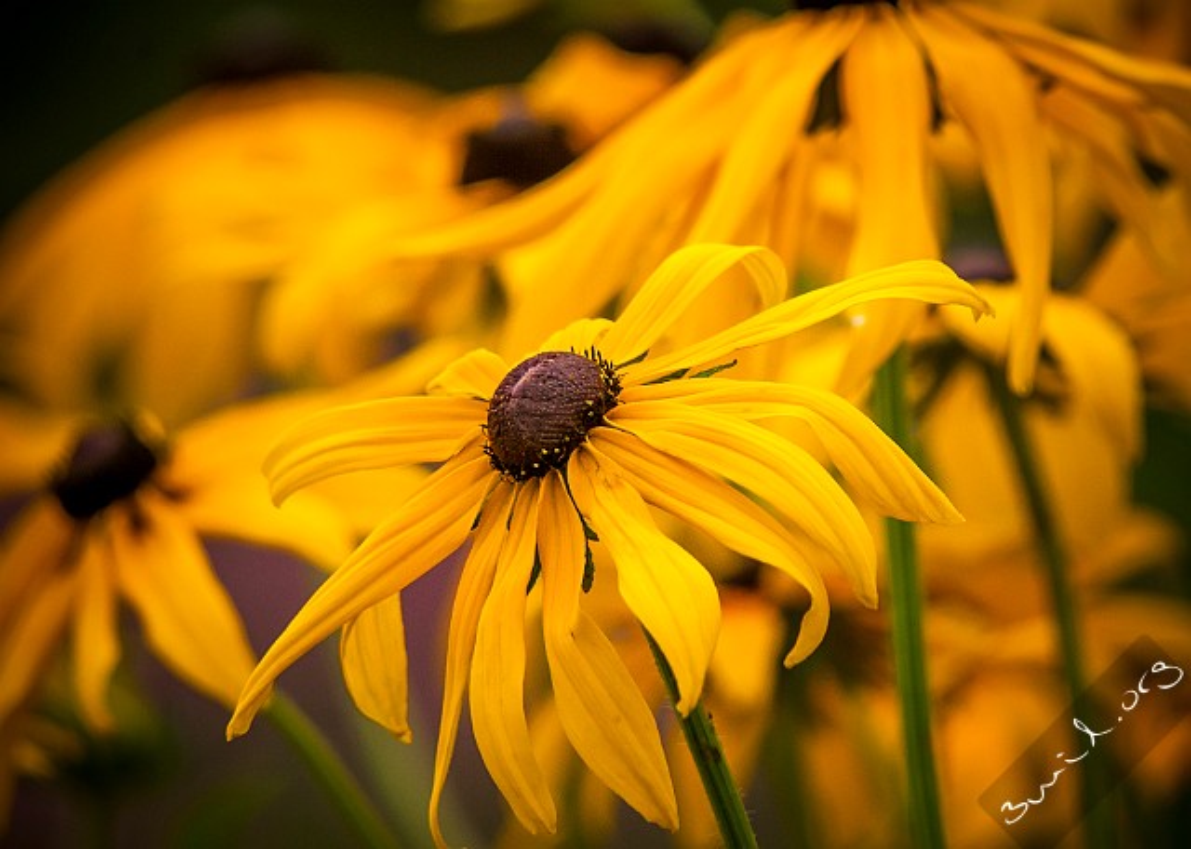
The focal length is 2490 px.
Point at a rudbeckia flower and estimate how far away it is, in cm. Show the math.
Location: (602, 492)
Edges: (227, 732), (976, 296)
Span in the image = √((976 − 227)² + (732 − 296)²) = 867 px
True span ≈ 7.5 cm
Depth = focal length × true span / span in the image = 2490 × 7.5 / 867 = 21.5 cm
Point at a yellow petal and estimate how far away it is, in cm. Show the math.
Location: (816, 313)
Edges: (622, 373), (953, 272)
Span in the image = √((953 − 622)² + (373 − 272)²) = 346 px
True span ≈ 3.0 cm
Depth = focal length × true span / span in the image = 2490 × 3.0 / 346 = 21.6 cm
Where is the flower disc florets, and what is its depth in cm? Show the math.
Location: (548, 410)
Edges: (492, 464), (602, 358)
Span in the image = √((602 − 492)² + (464 − 358)²) = 153 px
True span ≈ 1.3 cm
Depth = focal length × true span / span in the image = 2490 × 1.3 / 153 = 21.2 cm
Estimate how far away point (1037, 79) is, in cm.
26.2
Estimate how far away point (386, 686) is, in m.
0.23
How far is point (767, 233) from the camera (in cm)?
25.6
